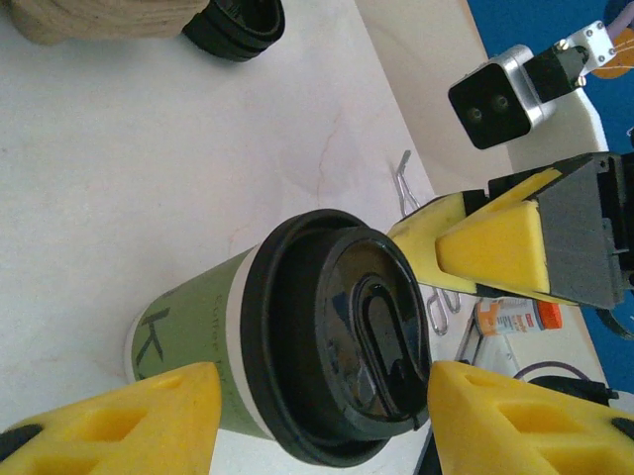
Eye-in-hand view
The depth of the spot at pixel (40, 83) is 19.0 centimeters.
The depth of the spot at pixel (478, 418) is 6.5 centimeters.
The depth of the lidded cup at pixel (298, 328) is 10.6 centimeters.
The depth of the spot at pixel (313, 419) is 10.6 centimeters.
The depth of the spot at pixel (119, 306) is 19.1 centimeters.
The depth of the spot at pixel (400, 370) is 12.6 centimeters.
